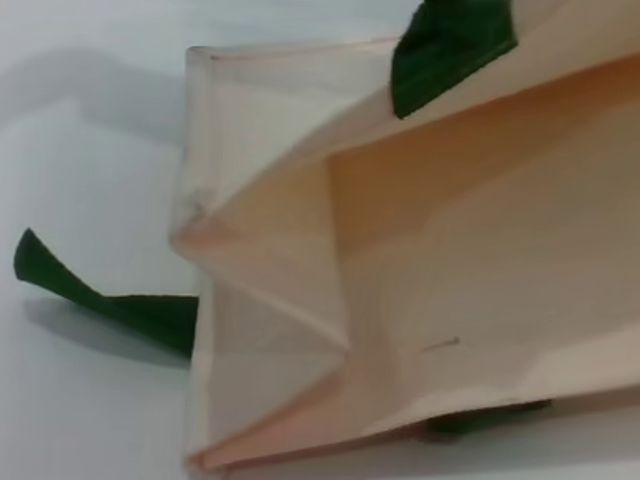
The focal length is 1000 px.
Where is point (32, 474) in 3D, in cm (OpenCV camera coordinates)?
(-9.3, 7.6, 32.2)

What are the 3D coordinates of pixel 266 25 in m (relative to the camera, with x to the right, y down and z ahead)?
(-0.032, -0.129, 0.594)

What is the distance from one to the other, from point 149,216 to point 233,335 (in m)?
0.103

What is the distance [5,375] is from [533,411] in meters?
0.185

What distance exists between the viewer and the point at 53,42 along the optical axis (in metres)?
0.598

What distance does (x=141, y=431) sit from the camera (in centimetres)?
33.4

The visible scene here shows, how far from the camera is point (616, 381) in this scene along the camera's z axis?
0.328 m

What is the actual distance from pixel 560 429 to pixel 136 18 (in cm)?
40.3

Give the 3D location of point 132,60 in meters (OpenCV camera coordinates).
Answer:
(-0.108, -0.104, 0.570)

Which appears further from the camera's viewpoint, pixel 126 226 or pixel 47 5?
pixel 47 5

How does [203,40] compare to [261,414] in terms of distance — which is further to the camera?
[203,40]

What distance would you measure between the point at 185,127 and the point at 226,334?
0.537 ft

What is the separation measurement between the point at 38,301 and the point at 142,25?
26.7 centimetres

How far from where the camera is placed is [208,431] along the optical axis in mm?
328

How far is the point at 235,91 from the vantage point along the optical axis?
0.509m

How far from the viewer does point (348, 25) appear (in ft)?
1.916

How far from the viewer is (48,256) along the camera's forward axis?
39.6 cm

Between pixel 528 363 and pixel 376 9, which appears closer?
pixel 528 363

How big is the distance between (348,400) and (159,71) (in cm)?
28.5

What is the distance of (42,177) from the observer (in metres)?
0.471

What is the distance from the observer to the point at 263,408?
0.332m
